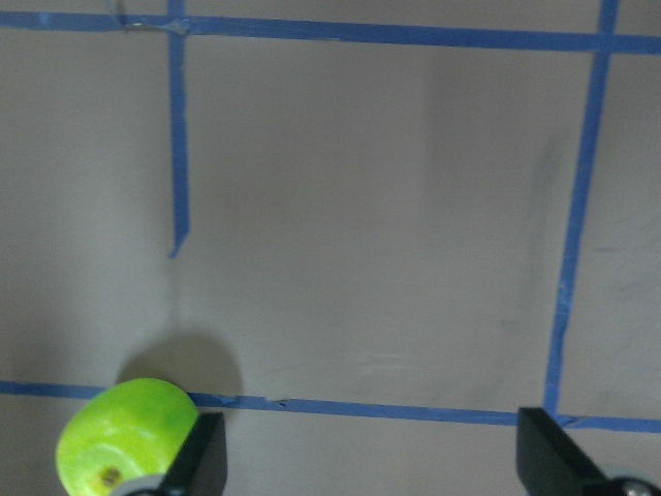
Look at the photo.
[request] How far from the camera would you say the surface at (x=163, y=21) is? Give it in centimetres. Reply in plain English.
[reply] I'd say 27.6 cm.
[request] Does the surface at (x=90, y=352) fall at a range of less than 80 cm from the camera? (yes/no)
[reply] yes
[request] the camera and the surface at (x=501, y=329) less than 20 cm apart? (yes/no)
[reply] no
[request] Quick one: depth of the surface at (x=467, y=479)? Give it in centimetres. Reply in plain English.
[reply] Looks like 33.5 cm.
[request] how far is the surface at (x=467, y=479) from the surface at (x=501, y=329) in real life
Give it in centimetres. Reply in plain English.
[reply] About 11.4 cm, straight-line.
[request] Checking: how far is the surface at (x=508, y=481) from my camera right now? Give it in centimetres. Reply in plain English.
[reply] 33.4 cm.
